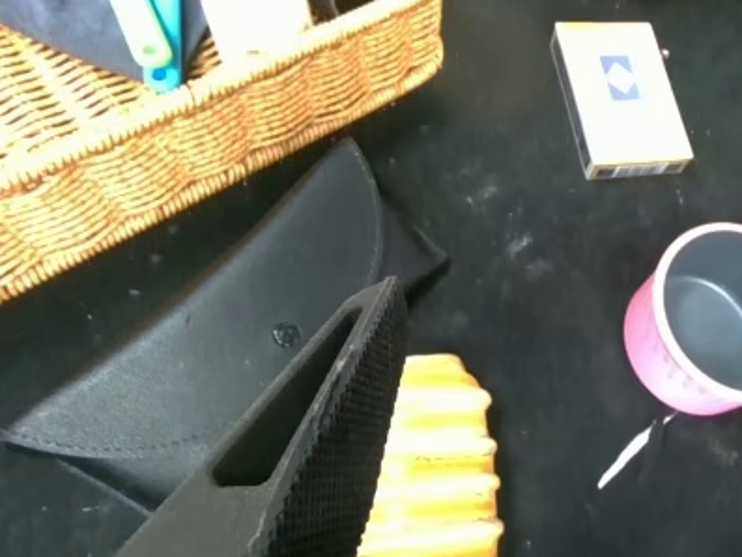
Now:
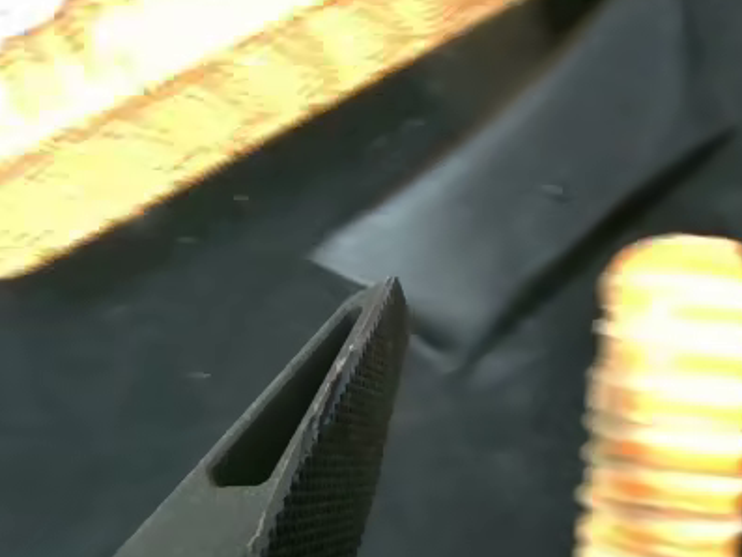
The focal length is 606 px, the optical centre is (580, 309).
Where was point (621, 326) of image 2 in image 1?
hidden
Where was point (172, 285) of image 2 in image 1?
out of view
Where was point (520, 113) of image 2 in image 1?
[232, 269]
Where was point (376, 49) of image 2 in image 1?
[83, 229]
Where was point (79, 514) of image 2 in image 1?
out of view
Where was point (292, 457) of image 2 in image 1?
on the gripper
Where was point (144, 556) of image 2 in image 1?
on the gripper
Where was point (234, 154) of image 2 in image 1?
out of view
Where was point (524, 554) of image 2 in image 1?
out of view
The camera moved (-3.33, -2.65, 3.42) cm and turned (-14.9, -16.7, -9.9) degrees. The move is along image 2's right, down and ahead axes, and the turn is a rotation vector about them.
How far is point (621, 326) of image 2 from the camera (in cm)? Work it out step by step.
Same point in image 1: hidden, so can't triangulate
Estimated depth ≈ 21.8 cm
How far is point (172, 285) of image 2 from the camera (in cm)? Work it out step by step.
Same point in image 1: out of view, so can't triangulate
Estimated depth ≈ 25.4 cm
